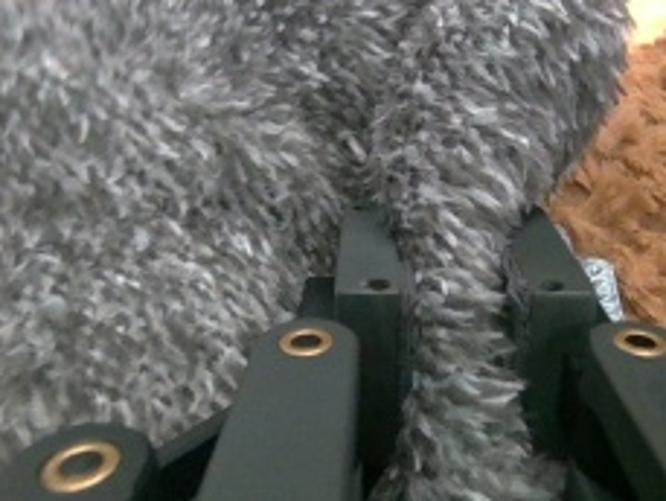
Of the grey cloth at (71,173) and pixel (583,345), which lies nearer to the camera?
pixel (583,345)
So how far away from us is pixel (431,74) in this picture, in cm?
9.7 centimeters
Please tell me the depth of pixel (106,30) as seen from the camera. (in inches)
5.2 inches
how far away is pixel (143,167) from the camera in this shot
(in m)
0.124 meters
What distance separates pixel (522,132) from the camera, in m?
0.095 meters
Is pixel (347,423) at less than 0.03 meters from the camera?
no
